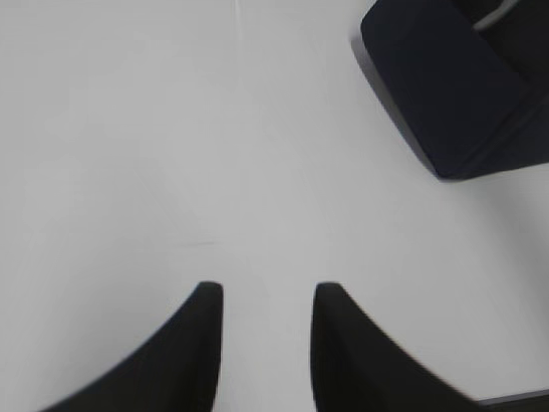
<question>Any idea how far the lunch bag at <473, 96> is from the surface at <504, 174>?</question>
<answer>About 0.089m.</answer>
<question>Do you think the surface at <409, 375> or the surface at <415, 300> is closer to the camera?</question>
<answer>The surface at <409, 375>.</answer>
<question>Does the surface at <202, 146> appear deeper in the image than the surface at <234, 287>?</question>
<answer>Yes.</answer>
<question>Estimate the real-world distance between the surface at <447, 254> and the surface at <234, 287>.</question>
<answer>About 0.181m.</answer>
